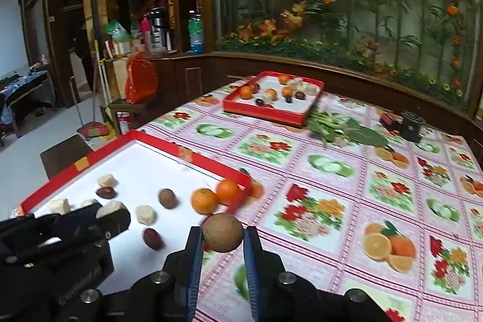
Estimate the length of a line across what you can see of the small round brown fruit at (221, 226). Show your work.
Physical span ≈ 2.0 cm
Opposite edges: (217, 213), (229, 251)
Apparent span = √((229 − 217)² + (251 − 213)²) = 40 px
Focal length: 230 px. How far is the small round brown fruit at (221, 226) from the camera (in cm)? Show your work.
Distance from the camera = focal length × physical span ÷ apparent span = 230 × 2.0 ÷ 40 = 11.5 cm
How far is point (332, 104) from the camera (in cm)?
55.2
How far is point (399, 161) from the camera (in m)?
0.353
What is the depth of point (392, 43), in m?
0.834
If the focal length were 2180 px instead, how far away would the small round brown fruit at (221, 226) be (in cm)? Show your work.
Distance from the camera = focal length × physical span ÷ apparent span = 2180 × 2.0 ÷ 40 = 109.0 cm
